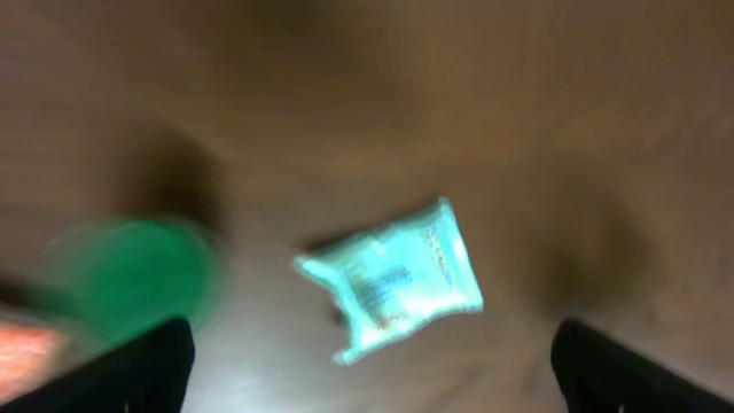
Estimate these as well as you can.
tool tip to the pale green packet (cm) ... 20.1
